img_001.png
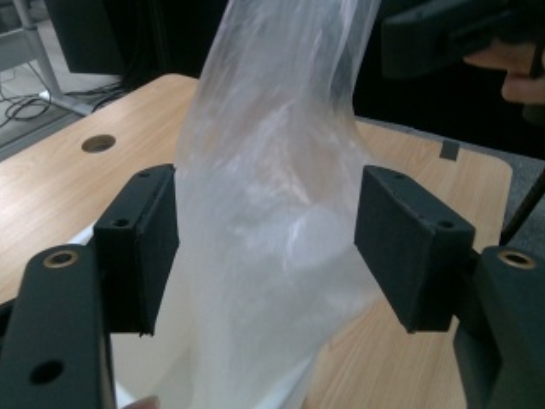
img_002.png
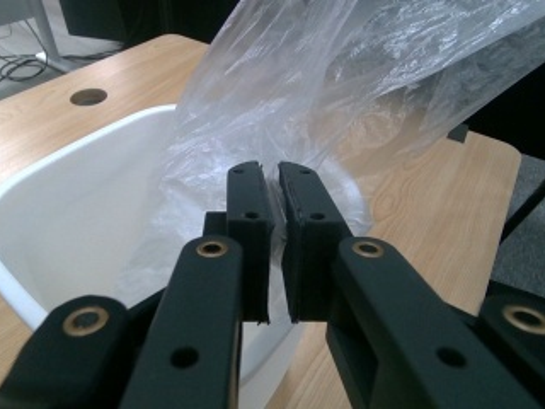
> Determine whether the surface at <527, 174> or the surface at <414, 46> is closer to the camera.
surface at <414, 46>
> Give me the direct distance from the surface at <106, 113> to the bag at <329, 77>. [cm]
42.2
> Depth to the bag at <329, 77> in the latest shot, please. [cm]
12.6
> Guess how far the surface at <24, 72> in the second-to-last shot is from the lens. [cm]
213.0
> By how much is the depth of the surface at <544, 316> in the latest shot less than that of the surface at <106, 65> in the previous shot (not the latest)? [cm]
176.0
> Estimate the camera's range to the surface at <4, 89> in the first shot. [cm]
198.7
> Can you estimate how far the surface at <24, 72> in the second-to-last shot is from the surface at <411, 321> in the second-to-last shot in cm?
269.1
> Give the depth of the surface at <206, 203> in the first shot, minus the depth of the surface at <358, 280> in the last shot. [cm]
8.3
